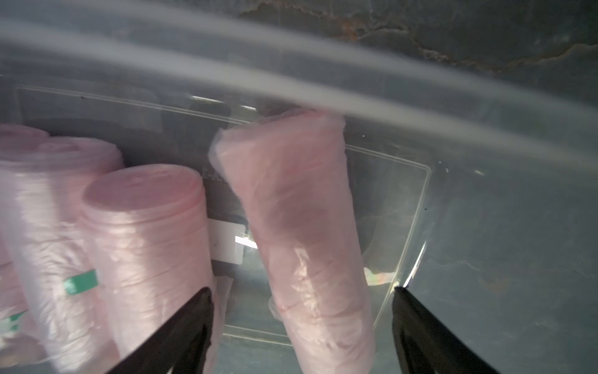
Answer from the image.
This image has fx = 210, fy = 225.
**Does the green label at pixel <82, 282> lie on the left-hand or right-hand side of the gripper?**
left

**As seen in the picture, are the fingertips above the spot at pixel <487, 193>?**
no

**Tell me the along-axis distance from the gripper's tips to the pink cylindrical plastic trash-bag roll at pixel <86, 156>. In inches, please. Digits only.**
1.1

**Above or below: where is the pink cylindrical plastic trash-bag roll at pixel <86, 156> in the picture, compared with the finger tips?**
above

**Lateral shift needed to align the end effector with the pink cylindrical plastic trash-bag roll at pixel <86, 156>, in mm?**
100 left

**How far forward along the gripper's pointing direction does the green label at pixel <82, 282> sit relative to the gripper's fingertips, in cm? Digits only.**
0.9

